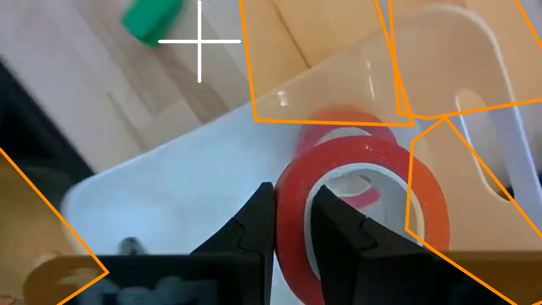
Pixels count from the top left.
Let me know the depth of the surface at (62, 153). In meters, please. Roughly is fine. 0.21 m.
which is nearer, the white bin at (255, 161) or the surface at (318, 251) The surface at (318, 251).
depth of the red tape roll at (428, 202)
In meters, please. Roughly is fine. 0.10 m.
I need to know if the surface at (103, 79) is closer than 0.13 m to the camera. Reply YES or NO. NO.
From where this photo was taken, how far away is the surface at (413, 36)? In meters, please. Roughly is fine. 0.17 m.
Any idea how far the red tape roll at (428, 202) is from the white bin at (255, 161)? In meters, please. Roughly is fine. 0.12 m.
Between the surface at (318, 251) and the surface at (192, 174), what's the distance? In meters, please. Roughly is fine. 0.14 m.
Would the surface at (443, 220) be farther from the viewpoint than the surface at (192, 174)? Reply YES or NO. NO.
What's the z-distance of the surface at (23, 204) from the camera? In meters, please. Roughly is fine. 0.45 m.
